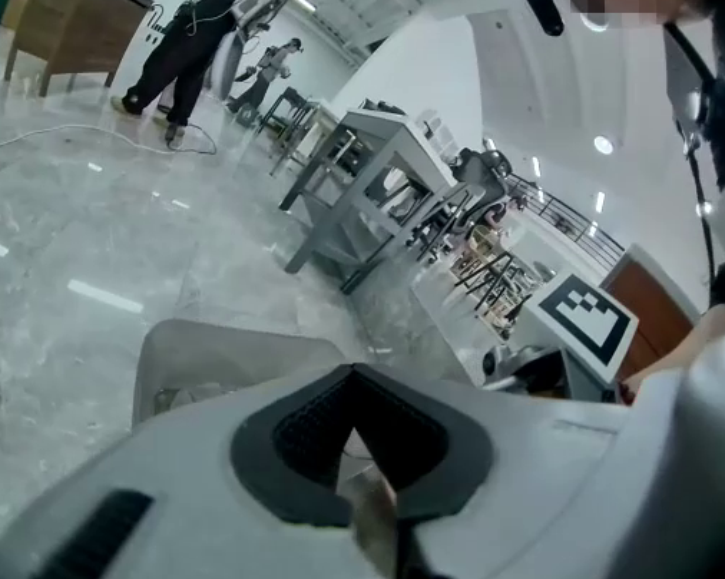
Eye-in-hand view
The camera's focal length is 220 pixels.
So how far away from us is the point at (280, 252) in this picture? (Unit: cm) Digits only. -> 97.6
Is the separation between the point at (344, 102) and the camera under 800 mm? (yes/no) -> No
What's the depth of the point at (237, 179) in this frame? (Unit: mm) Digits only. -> 1137
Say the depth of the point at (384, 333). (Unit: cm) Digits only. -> 98.4
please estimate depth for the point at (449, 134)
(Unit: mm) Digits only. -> 3188
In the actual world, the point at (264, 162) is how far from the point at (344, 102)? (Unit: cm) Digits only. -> 115.1
